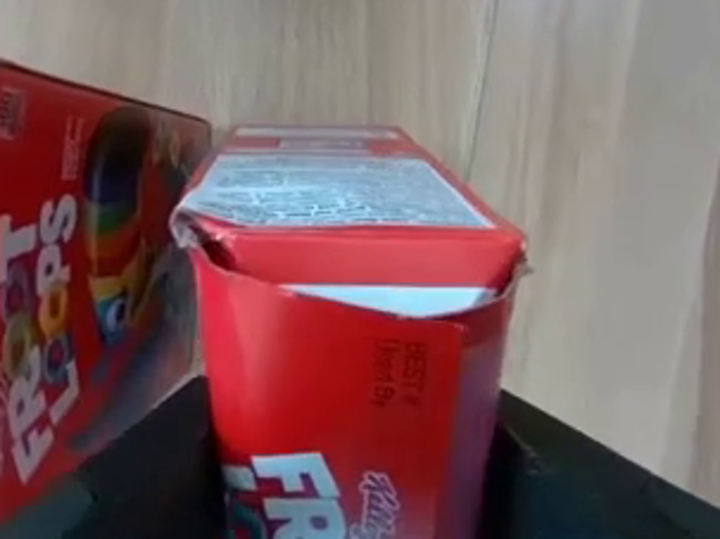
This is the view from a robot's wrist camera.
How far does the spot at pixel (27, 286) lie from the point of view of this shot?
About 11.2 centimeters.
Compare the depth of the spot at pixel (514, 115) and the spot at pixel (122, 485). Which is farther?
The spot at pixel (514, 115).
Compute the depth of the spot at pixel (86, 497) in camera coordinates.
About 6.7 centimeters.
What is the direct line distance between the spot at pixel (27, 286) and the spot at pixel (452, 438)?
About 7.0 centimeters.
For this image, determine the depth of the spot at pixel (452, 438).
About 7.8 centimeters.
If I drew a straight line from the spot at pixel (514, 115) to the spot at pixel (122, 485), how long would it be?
About 30.9 centimeters.
